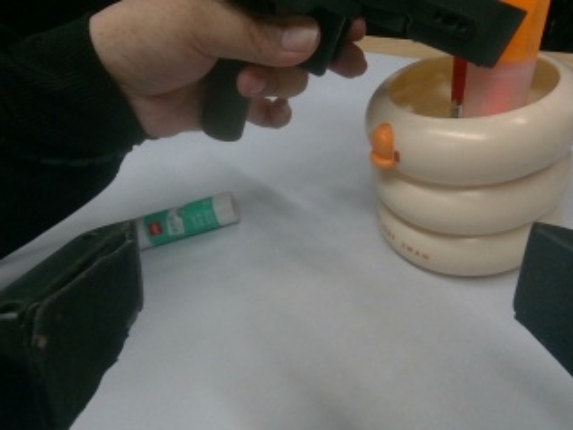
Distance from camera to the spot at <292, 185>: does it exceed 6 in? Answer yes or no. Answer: yes
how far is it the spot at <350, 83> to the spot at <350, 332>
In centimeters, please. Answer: 33.5 cm
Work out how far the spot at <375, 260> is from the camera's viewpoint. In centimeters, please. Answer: 24.9 cm
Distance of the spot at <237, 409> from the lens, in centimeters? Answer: 19.8 cm
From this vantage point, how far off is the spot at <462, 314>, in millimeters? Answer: 206 mm
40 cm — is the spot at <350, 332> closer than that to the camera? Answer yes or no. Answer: yes
